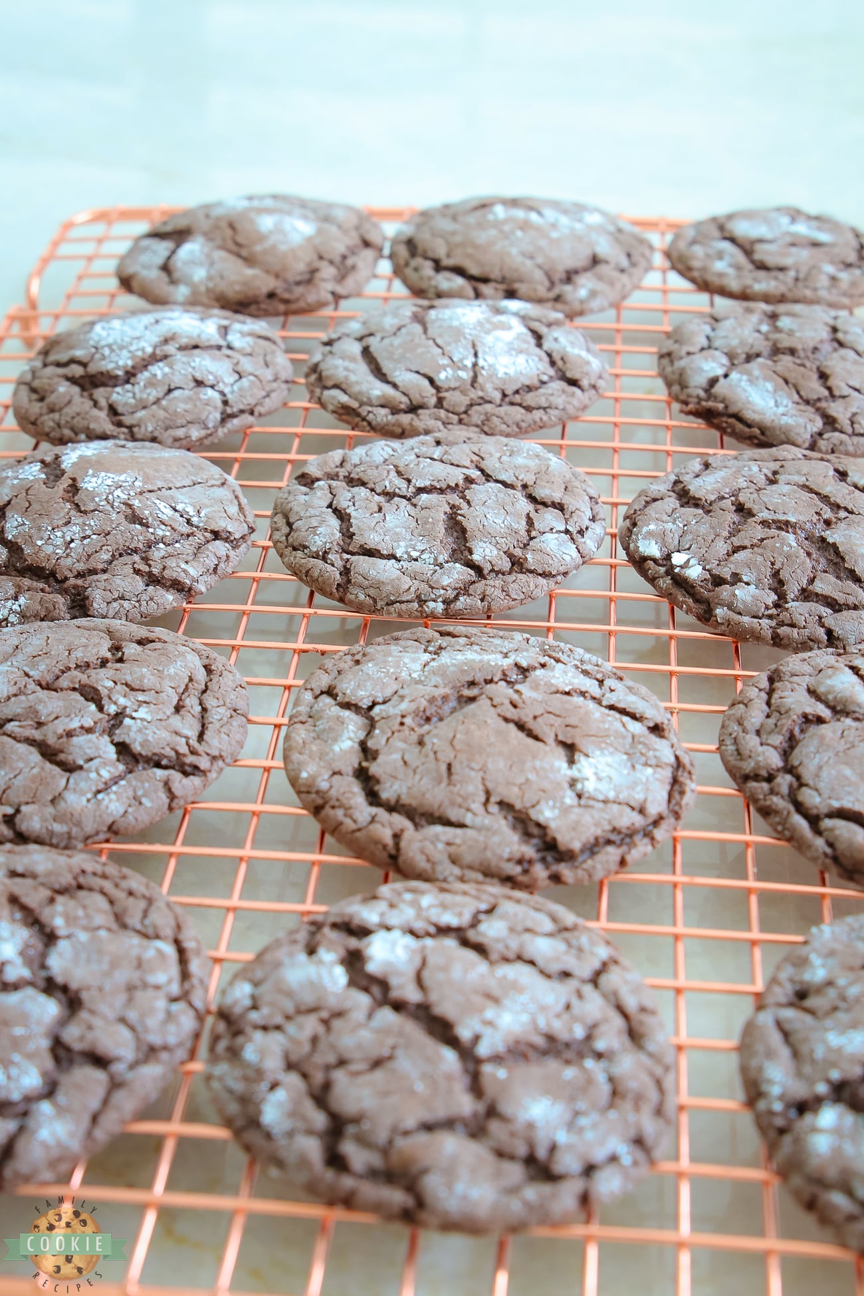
Across, is the chocolate crinkle cookie at pixel (444, 1058) bigger than 1 inch? Return a boolean.
True
